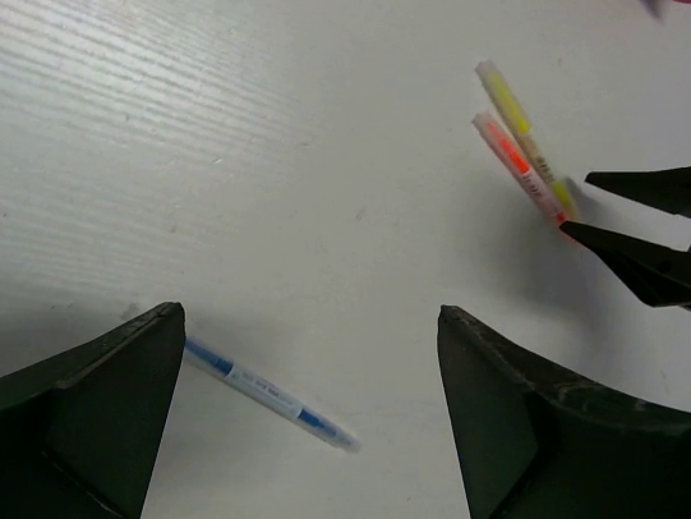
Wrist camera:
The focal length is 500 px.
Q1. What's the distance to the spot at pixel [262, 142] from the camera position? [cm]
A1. Approximately 22.8 centimeters

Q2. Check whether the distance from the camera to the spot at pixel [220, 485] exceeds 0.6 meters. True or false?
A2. False

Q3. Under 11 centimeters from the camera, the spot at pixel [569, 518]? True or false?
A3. True

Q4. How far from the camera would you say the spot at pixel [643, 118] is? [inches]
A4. Approximately 16.1 inches

